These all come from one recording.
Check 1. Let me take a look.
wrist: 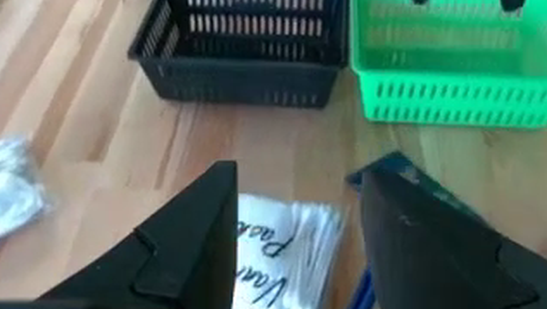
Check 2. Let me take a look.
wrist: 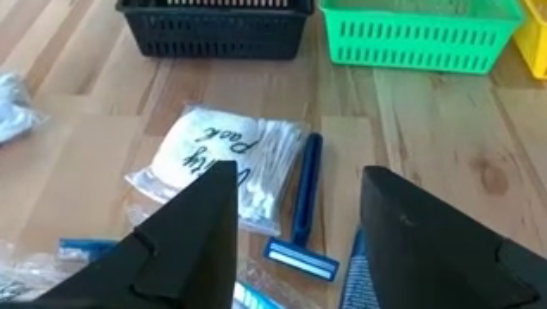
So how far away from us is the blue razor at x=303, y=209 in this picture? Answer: approximately 13.4 in
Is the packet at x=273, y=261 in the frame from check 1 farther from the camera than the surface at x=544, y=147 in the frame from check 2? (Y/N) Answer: N
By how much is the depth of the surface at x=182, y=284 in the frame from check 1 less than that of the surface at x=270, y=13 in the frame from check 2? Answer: 14.5 in
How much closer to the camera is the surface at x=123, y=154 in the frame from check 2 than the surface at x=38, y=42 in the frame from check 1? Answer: 4.7 in
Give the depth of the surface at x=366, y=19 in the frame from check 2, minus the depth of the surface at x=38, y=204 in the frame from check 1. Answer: 2.3 in
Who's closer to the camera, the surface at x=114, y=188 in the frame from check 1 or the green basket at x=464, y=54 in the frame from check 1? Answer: the surface at x=114, y=188 in the frame from check 1
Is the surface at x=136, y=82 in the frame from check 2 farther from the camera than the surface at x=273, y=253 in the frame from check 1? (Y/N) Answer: Y
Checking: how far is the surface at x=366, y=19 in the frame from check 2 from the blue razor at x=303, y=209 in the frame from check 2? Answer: approximately 6.6 in
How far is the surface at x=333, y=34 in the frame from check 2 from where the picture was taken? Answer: approximately 17.2 in
